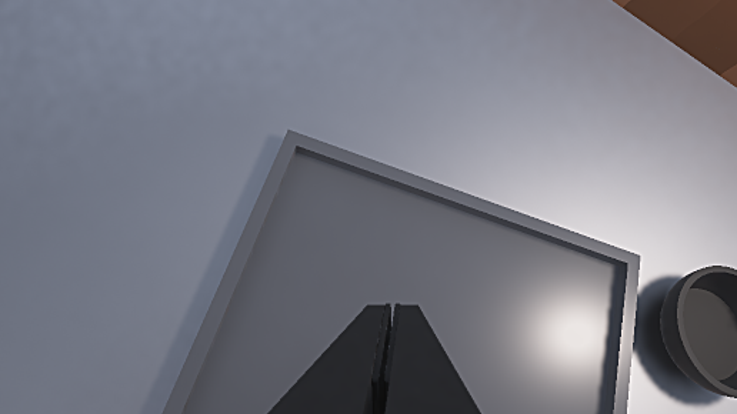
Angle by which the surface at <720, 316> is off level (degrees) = 0 degrees
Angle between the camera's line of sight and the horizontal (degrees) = 70 degrees
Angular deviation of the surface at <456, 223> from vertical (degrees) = 90 degrees
